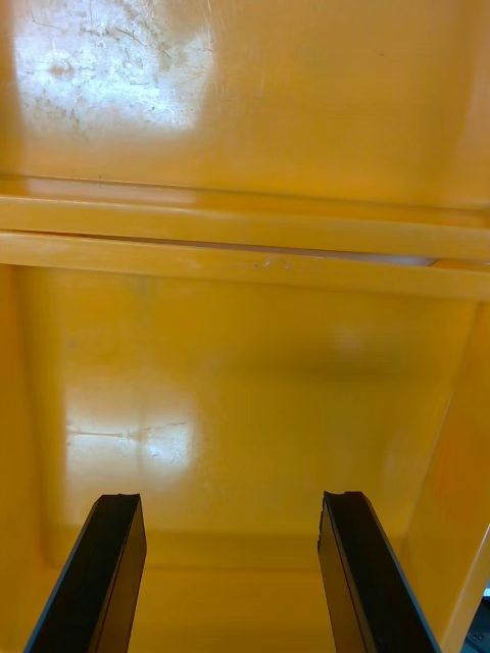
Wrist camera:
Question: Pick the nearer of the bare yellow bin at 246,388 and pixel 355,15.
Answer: Comparing how far the bare yellow bin at 246,388 and pixel 355,15 are from the camera, the nearer is pixel 355,15.

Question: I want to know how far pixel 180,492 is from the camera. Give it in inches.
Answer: The distance from the camera to pixel 180,492 is 12.3 inches.

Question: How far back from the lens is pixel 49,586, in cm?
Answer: From the viewpoint of this photo, pixel 49,586 is 32.1 centimeters away.

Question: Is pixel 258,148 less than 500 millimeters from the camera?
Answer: Yes

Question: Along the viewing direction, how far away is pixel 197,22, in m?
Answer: Seen from the camera, pixel 197,22 lies at a depth of 0.206 meters.

